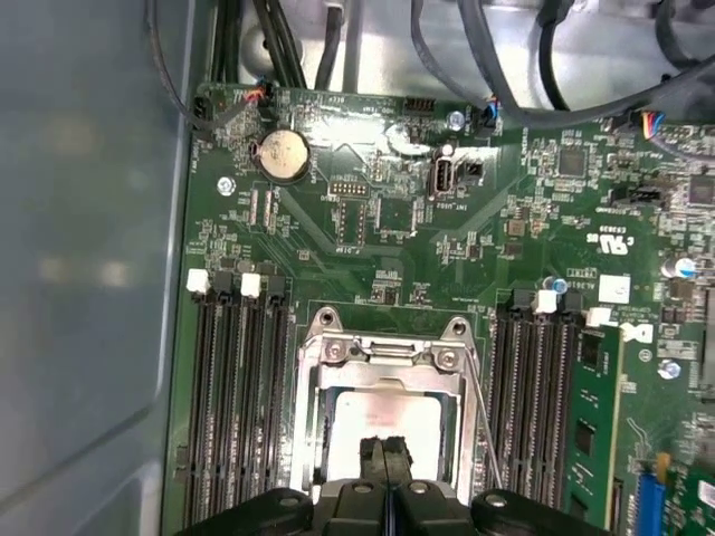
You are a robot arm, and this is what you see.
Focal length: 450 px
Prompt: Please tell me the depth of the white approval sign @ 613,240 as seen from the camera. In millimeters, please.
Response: 189

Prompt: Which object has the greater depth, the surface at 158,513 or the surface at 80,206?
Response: surface at 158,513

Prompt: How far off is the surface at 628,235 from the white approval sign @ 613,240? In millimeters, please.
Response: 7

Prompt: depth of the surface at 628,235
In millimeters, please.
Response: 190

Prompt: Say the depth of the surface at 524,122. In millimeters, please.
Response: 174

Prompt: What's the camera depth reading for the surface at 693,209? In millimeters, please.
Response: 190

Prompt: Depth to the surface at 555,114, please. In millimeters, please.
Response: 182

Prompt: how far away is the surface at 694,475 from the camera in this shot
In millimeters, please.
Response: 165

